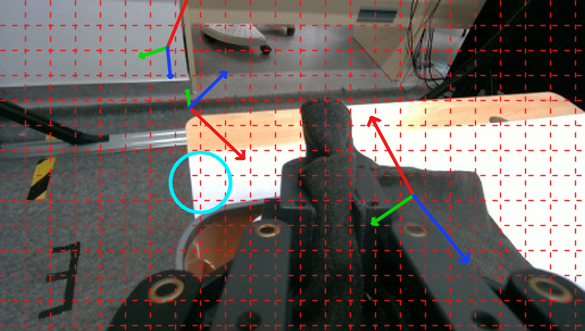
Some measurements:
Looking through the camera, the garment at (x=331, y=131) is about 9.9 cm away.
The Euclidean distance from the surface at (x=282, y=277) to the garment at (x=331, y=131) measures 5.5 cm.
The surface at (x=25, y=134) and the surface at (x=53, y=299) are 68.6 cm apart.
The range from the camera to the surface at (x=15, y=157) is 103.1 cm.
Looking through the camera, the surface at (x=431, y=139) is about 44.6 cm away.
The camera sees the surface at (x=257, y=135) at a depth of 42.1 cm.
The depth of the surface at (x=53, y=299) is 76.2 cm.
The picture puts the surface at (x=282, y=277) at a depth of 5.7 cm.
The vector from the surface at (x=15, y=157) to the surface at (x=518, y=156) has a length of 142.8 cm.
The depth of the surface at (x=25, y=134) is 110.3 cm.
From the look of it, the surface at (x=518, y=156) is 45.2 cm from the camera.
